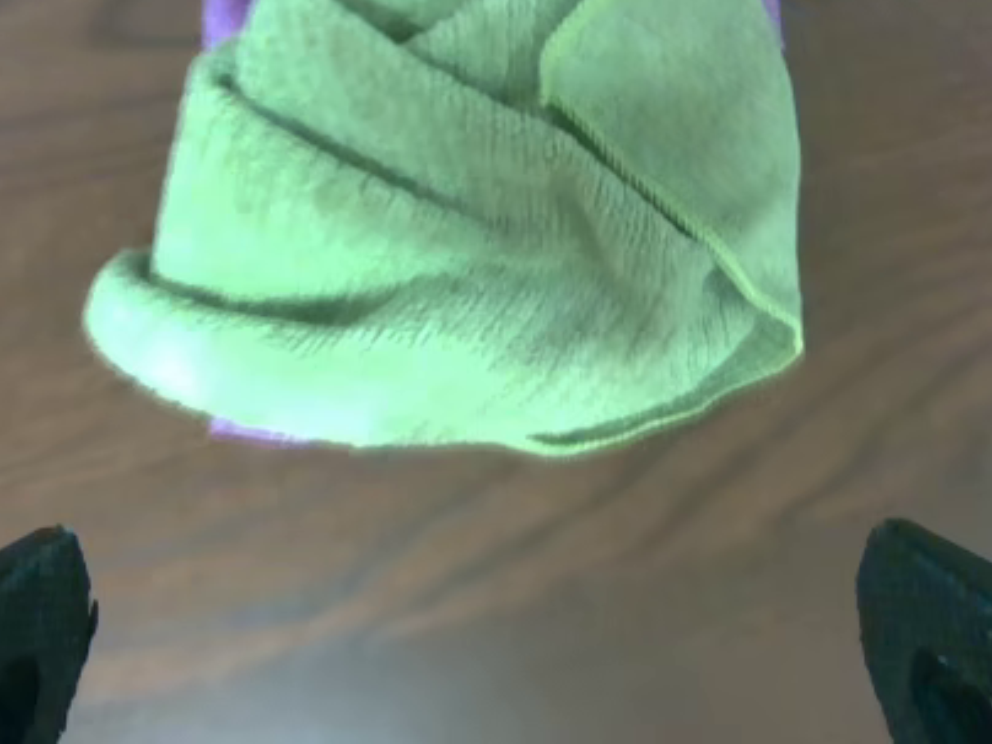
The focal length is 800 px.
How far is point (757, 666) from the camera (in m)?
0.265
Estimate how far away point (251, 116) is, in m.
0.218
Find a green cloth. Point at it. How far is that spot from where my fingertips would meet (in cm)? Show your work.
Where the fingertips would meet: at (457, 591), depth ≈ 9.5 cm
Green cloth: at (470, 261), depth ≈ 23.1 cm
Forward = object depth - fingertip depth = 23.1 - 9.5 = 13.6 cm
Right of the fingertips ≈ 0.3 cm
Down from the fingertips ≈ -4.5 cm
Straight-line distance = √(forward² + right² + down²) = √(13.6² + 0.3² + (-4.5)²) = 14.3 cm
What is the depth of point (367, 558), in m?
0.277
